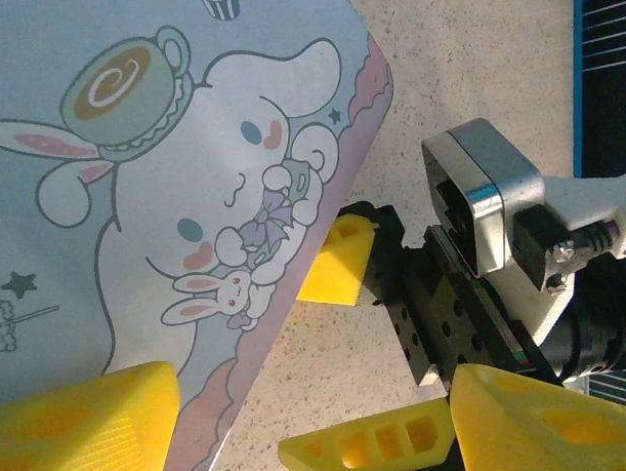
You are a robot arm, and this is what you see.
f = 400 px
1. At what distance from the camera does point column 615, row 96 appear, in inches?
~21.8 in
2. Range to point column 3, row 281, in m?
~0.082 m
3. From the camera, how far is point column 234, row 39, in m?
~0.112 m
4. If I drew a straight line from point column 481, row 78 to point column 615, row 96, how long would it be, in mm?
~331 mm
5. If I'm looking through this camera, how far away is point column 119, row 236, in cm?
~9.7 cm
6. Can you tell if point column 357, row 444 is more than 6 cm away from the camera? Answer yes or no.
yes
